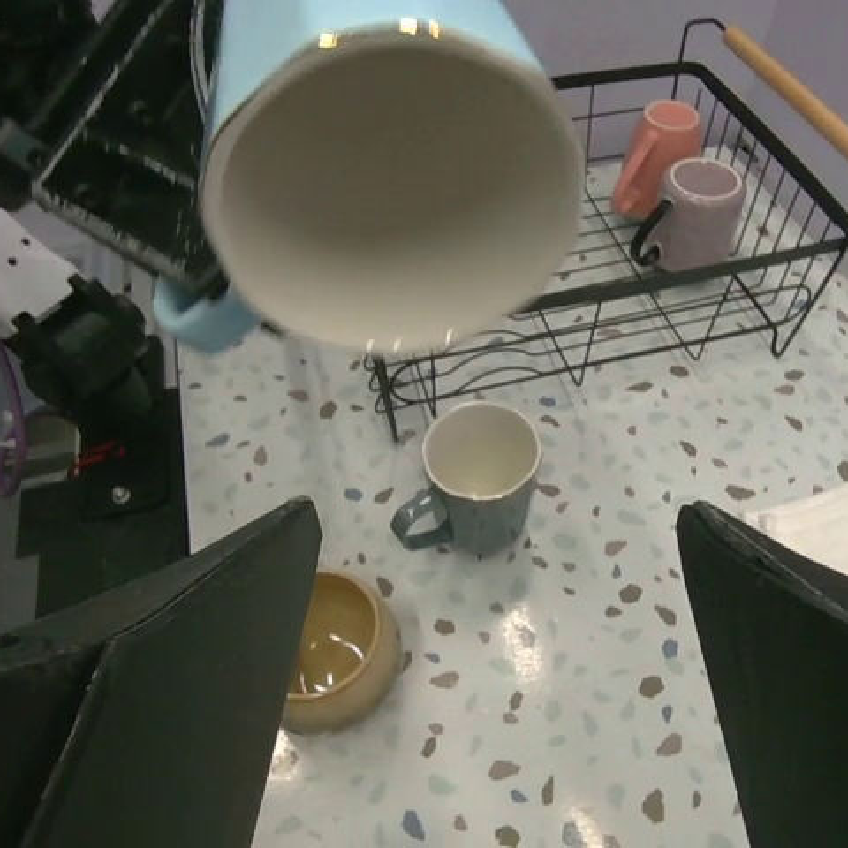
If the light blue cup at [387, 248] were moved to exactly where the grey-teal mug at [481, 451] is, would it look smaller in the photo?
yes
Cutting a taut straight cable from the camera to each object, which object, the grey-teal mug or the light blue cup, gets the shorter cable?
the light blue cup
